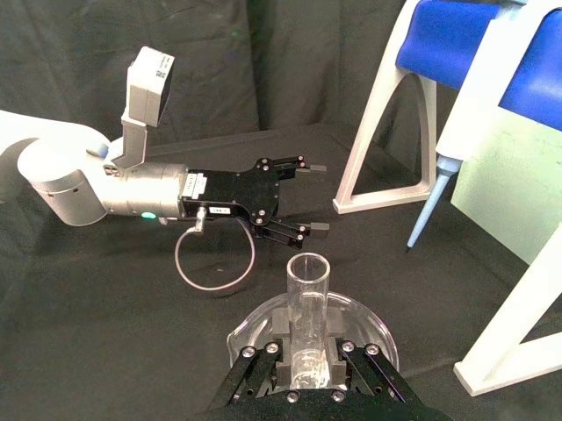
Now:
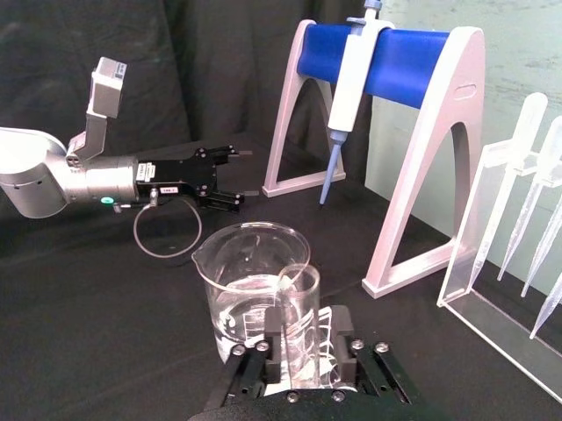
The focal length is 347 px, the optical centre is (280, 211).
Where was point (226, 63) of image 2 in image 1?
[306, 44]
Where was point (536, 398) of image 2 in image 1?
out of view
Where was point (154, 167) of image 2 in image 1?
[205, 179]
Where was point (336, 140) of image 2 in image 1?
[445, 170]
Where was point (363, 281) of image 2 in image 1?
[457, 365]
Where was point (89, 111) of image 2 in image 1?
[124, 117]
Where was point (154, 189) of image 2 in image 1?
[202, 208]
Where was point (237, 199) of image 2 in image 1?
[301, 233]
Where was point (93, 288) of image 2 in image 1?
[127, 312]
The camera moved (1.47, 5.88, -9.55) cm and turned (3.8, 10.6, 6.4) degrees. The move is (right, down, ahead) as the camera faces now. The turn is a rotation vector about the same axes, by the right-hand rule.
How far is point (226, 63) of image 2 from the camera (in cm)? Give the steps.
In image 1: (306, 44)
Lens distortion: small
Without the rotation = (306, 44) rotated by (-3.8, -10.6, -6.4) degrees = (225, 72)
Shift in y = 72 − 63 = 9 px, too small to triangulate
Depth ≈ 81.9 cm
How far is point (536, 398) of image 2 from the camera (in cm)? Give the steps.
In image 1: out of view, so can't triangulate
Depth ≈ 29.4 cm
